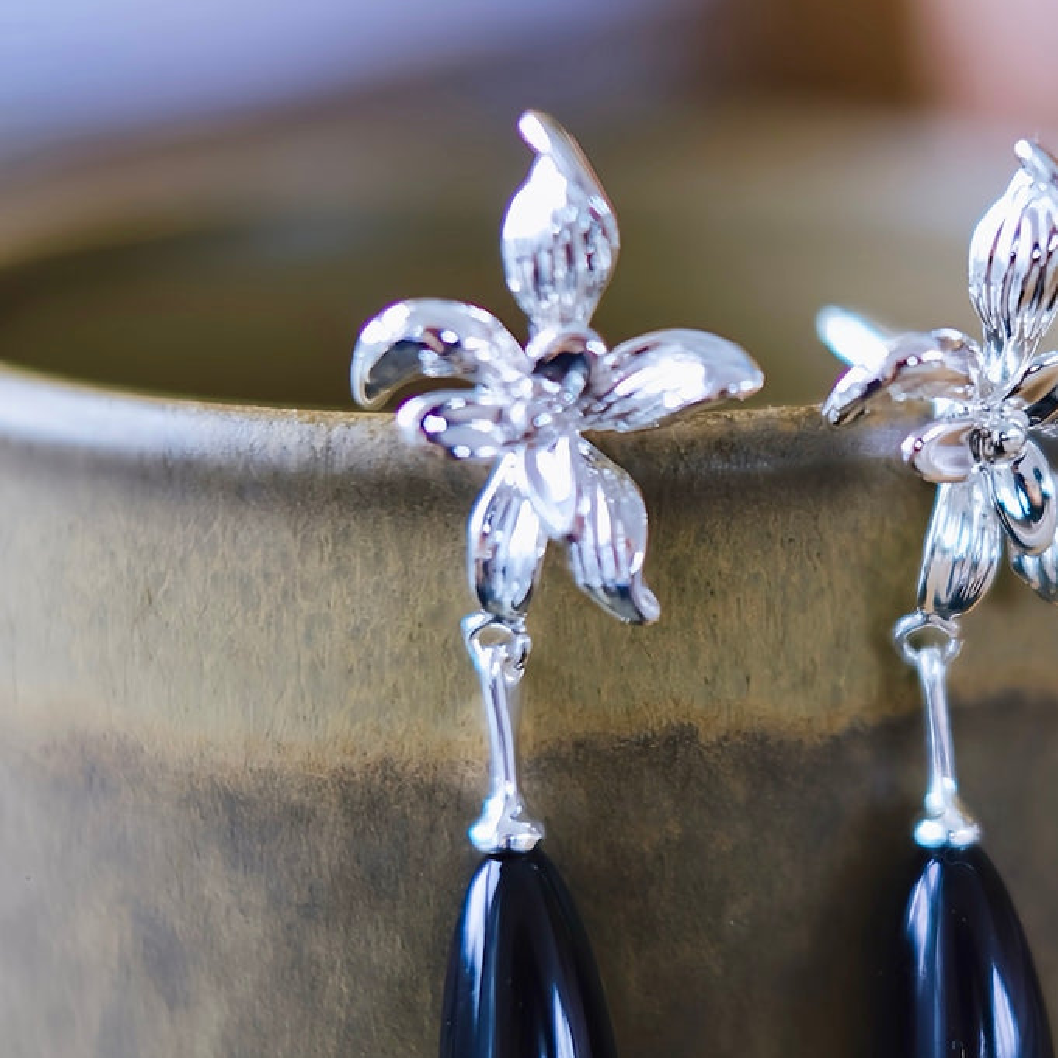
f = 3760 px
The maximum extent of the silver stem link near <499, 716> is roughly 0.01 meters.
To grasp the flower-shaped silver charm near <547, 392>, the gripper must open about 0.02 meters.
The real-world distance between the earring near <600, 518> and the silver stem link near <499, 716> is approximately 0.01 meters.
The camera depth at the flower-shaped silver charm near <547, 392> is 0.18 meters.
